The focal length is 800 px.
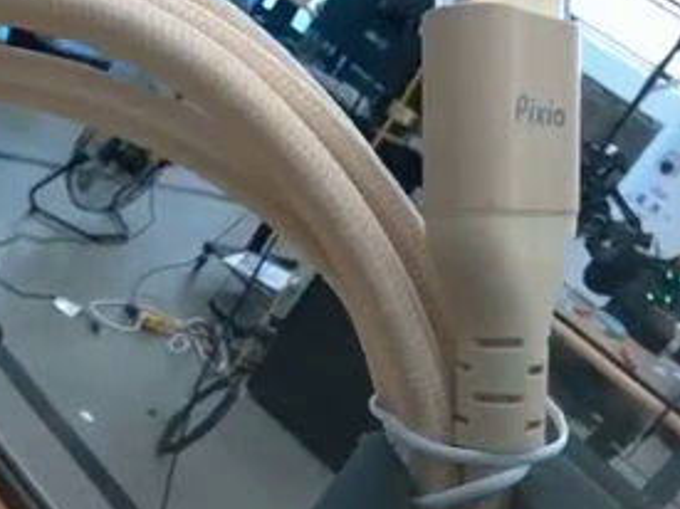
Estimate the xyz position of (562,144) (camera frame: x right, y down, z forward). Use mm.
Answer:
(27, -13, 99)

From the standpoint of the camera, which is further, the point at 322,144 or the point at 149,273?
the point at 149,273

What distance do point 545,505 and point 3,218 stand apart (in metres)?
3.25

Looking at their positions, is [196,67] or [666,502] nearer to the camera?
[196,67]

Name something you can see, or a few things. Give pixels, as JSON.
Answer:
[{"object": "thin tie", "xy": [466, 455]}]

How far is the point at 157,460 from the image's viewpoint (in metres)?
2.28

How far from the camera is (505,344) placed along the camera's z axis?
9.7cm

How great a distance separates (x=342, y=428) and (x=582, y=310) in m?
1.00

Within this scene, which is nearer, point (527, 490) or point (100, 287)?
point (527, 490)

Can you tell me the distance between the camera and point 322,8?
3272mm

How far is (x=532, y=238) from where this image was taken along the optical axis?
9.7cm

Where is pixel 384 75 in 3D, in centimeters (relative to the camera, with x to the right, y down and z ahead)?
(16.9, -65.4, 304.3)

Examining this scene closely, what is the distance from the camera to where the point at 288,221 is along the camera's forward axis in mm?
102

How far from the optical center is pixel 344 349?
270.9 centimetres

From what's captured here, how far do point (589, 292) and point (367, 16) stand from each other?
1.38m

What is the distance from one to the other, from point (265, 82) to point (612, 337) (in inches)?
114.76

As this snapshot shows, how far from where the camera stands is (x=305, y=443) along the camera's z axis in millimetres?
2774

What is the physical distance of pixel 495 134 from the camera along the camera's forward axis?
92 mm
